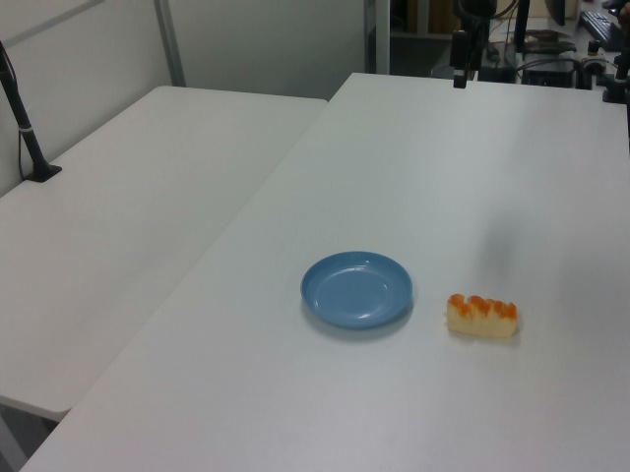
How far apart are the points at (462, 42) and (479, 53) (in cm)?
12.6
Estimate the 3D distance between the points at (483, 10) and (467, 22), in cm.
3.1
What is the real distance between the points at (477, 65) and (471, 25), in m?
0.126
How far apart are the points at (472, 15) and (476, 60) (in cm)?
13.1
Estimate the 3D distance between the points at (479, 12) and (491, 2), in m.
0.024
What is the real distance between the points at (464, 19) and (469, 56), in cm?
6.1
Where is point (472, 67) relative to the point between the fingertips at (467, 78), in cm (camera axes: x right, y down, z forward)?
1.8, -2.8, 2.8
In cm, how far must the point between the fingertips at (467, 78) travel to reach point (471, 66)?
4.4
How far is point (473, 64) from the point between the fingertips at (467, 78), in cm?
4.5
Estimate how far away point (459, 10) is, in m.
1.000
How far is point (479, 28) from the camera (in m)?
1.038
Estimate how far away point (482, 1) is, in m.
0.976
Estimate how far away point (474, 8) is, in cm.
98.3
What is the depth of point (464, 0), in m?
0.984
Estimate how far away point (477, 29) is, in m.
1.029
